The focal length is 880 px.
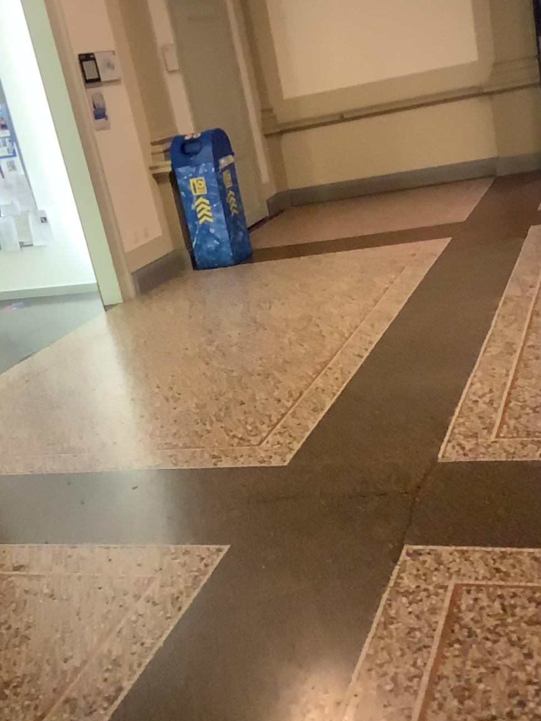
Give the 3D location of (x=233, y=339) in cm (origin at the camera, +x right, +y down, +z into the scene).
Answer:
(-20, -12, 496)

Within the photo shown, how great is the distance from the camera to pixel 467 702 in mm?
1956

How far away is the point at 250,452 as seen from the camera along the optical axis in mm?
3505

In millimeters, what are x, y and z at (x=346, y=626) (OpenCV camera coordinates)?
(197, 690, 2293)

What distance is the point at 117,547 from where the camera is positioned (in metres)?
2.98

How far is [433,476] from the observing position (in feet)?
9.73

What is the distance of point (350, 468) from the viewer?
3168 mm

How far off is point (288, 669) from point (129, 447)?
1.81m

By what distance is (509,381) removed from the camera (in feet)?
11.8

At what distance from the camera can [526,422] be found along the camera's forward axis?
3.21 meters

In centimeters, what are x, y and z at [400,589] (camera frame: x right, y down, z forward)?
(35, 62, 238)

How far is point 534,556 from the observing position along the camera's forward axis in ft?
7.89

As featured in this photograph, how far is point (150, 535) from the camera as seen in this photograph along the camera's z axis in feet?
9.91
